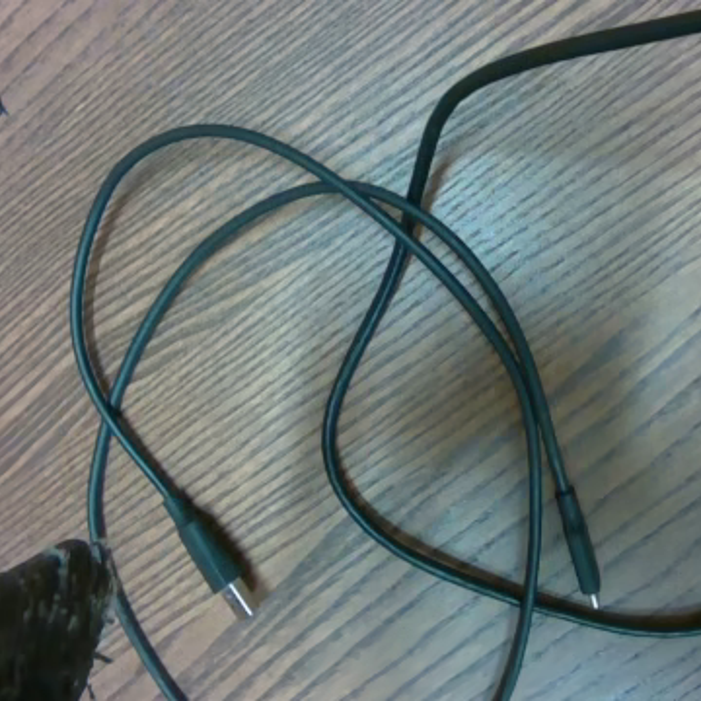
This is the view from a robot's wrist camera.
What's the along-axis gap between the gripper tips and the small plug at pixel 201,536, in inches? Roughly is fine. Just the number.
4
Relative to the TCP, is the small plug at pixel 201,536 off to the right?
No
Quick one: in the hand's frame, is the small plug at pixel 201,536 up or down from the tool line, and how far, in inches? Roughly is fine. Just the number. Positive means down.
3
